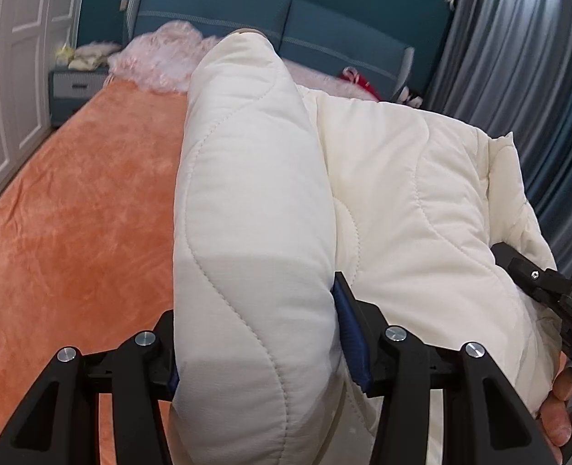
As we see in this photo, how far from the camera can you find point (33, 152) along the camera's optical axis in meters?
1.050

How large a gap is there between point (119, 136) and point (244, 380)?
83.2 centimetres

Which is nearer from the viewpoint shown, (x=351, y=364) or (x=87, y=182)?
(x=351, y=364)

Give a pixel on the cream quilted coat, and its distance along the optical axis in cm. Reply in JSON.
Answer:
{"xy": [264, 232], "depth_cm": 9.2}

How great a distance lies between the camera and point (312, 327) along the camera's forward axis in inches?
3.46

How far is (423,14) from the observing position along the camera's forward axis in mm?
1430

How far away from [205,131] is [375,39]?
195.1cm

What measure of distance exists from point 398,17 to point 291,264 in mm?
2165

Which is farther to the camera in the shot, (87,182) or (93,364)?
(87,182)

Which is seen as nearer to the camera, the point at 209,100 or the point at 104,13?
the point at 209,100

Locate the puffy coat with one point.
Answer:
(383, 186)

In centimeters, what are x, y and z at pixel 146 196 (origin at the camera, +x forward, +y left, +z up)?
(55.9, 30.4, 7.5)

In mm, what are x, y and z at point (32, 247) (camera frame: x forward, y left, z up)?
(348, 444, -38)

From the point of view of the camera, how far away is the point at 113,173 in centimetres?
56.9

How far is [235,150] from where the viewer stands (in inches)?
4.22

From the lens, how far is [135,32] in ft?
3.629

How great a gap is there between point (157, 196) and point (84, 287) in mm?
276

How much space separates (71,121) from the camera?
0.652 metres

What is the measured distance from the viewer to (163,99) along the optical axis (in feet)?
3.175
